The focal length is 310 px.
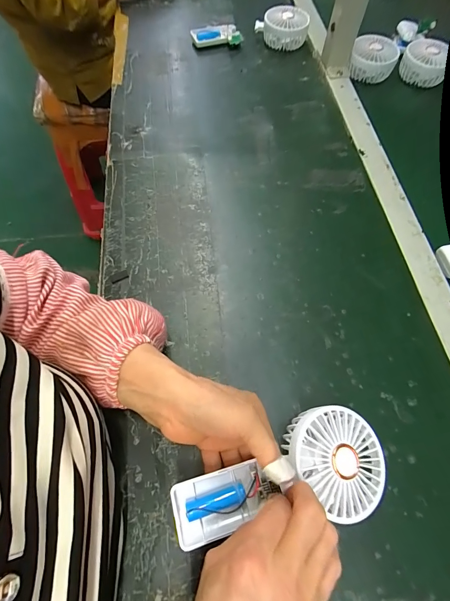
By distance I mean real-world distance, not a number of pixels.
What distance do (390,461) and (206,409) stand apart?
211 mm

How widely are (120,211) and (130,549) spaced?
39.0 centimetres

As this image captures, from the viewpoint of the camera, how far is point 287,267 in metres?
0.40

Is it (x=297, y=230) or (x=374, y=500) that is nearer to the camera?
(x=374, y=500)

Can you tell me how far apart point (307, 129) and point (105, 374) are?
0.50m

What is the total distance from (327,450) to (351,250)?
0.26 meters

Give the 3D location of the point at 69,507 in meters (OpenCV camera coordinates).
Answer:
(-0.095, 0.126, 0.186)

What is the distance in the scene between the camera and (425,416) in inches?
12.56

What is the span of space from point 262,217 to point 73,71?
0.72 meters

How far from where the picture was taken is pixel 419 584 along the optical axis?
26.4cm

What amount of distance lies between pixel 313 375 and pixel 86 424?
0.23 meters

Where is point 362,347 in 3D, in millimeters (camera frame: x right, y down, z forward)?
(158, 54, 350)

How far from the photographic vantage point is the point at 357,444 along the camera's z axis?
265 mm

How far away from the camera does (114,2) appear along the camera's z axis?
2.309 feet

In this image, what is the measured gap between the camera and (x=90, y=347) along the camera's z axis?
25.6 centimetres

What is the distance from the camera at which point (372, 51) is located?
57.1 centimetres

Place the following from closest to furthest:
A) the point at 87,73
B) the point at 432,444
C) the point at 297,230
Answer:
the point at 432,444 < the point at 297,230 < the point at 87,73

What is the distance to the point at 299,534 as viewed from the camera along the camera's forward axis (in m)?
0.19

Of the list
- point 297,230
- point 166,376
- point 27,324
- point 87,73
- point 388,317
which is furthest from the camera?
point 87,73

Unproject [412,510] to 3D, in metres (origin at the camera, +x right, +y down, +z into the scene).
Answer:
(0.176, 0.197, 0.286)

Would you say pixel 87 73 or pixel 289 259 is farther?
pixel 87 73

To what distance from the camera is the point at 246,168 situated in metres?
0.48

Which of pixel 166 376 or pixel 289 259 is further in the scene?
pixel 289 259
